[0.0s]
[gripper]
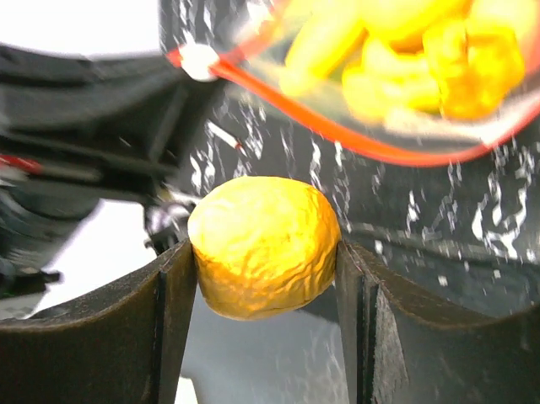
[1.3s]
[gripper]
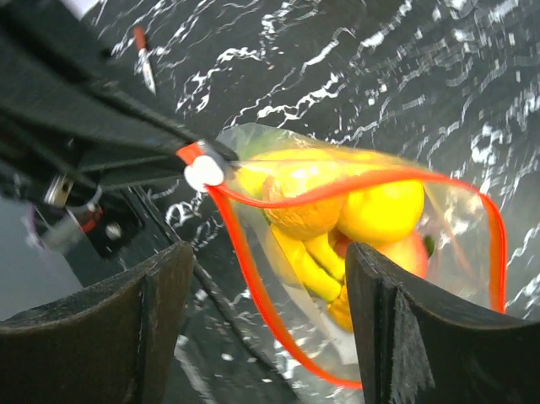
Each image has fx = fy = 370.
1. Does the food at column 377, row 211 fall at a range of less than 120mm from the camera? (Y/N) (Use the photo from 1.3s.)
N
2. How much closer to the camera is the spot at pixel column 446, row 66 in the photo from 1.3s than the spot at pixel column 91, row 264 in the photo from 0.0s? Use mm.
295mm
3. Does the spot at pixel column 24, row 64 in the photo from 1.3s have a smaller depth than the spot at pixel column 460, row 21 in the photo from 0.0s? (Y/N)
Y
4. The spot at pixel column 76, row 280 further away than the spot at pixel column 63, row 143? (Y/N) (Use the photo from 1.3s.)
Y
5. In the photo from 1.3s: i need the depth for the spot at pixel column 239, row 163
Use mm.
approximately 195mm
